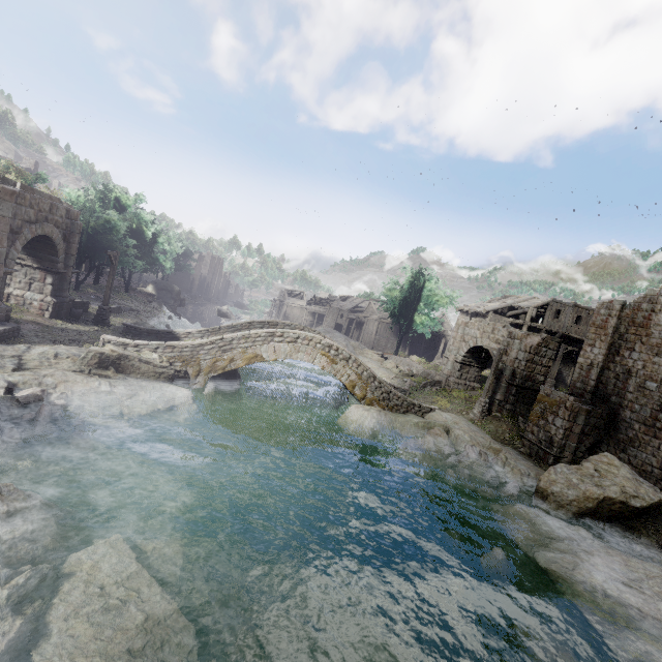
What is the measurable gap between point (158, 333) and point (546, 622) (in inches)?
835

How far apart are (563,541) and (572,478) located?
3.04 m

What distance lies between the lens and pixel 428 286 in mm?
45062

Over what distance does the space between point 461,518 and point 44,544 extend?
12.6 meters

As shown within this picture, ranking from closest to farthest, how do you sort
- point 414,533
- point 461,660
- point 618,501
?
1. point 461,660
2. point 414,533
3. point 618,501

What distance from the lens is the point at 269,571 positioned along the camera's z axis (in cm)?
862

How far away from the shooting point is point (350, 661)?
6.96 meters

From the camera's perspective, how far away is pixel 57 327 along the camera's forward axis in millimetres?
17641

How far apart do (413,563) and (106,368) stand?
14317mm

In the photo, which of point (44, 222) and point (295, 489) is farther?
point (44, 222)

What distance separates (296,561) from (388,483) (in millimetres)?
6224

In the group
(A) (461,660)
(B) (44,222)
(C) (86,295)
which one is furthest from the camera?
(C) (86,295)

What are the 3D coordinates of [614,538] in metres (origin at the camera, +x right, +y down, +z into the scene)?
(10.49, 7.66, 12.23)

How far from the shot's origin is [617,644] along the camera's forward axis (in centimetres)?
809

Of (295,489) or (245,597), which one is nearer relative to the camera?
(245,597)

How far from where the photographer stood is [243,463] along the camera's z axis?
13.3 metres

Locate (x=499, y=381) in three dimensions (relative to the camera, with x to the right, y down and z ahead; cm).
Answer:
(1198, 358, 2359)

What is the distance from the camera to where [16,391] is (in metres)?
11.2

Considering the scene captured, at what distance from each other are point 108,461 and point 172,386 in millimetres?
5117

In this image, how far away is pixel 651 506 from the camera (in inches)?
494

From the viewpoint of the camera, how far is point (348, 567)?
945 centimetres

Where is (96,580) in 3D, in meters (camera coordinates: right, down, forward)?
(-4.76, 5.08, 6.73)

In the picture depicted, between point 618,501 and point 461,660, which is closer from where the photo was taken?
point 461,660
